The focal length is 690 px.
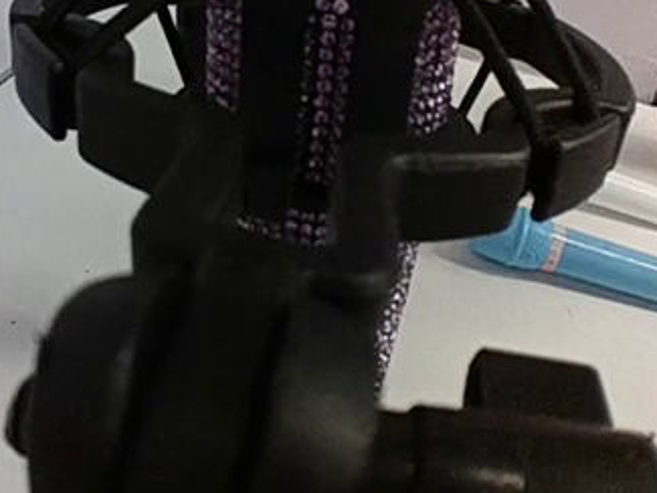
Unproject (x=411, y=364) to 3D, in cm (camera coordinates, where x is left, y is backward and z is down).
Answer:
(-5.4, -43.9, 7.6)

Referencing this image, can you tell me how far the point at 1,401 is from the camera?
368mm

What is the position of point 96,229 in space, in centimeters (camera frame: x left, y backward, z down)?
(17.2, -49.2, -1.1)

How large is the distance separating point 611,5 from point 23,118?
2.208 feet

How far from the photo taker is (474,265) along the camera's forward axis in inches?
20.32

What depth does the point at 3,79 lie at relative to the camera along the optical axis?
0.656m

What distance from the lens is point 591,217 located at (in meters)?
0.579

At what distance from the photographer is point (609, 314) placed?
19.39 inches

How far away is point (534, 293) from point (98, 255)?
0.320 meters

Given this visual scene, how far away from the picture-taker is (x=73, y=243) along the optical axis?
47.7cm

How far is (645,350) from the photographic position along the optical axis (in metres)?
0.469

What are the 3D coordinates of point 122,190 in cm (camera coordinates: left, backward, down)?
(16.4, -52.9, -4.3)

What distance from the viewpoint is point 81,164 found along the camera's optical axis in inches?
21.53

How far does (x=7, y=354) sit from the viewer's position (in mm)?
394
